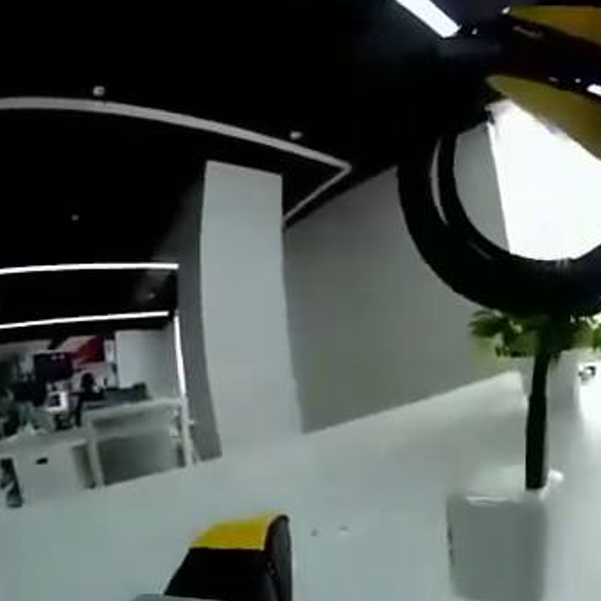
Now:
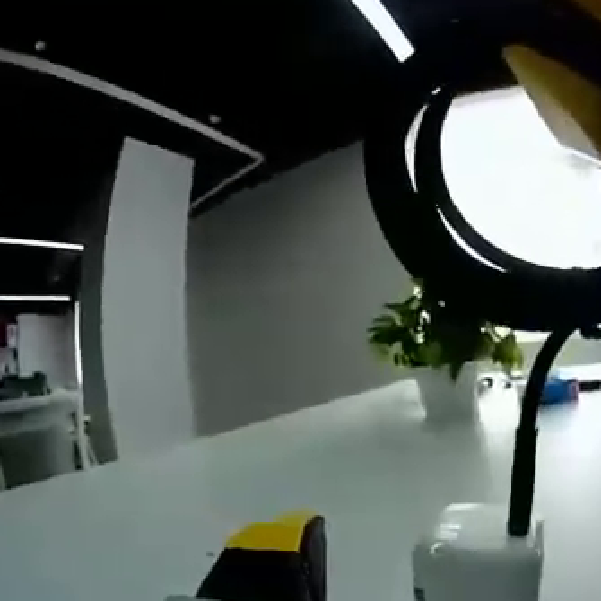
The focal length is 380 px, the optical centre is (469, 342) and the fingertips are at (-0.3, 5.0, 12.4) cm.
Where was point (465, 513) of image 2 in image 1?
[495, 472]
